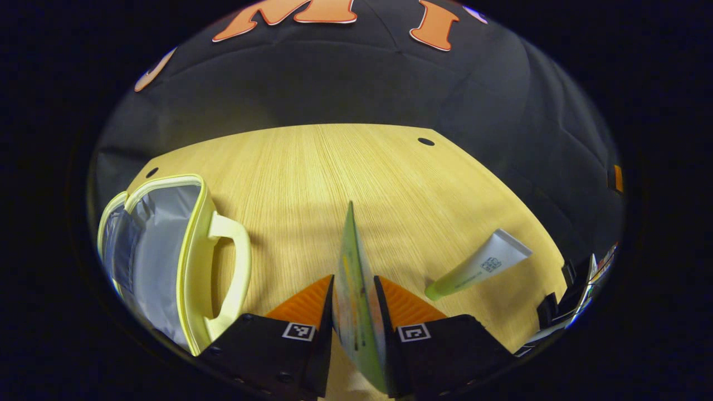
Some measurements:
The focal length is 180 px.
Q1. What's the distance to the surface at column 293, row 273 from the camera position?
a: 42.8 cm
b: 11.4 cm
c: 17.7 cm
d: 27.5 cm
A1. c

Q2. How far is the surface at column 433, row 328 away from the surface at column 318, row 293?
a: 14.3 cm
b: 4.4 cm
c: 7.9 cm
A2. c

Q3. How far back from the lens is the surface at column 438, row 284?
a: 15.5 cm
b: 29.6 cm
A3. a

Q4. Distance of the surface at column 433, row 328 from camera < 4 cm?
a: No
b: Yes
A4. a

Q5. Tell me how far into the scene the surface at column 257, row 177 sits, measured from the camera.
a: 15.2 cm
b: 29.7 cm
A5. b

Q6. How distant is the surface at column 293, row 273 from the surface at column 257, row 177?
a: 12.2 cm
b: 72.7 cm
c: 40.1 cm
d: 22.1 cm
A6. d

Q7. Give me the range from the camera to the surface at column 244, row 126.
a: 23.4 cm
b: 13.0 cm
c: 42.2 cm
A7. c

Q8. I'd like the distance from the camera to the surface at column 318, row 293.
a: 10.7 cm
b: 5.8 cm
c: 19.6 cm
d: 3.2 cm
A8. a

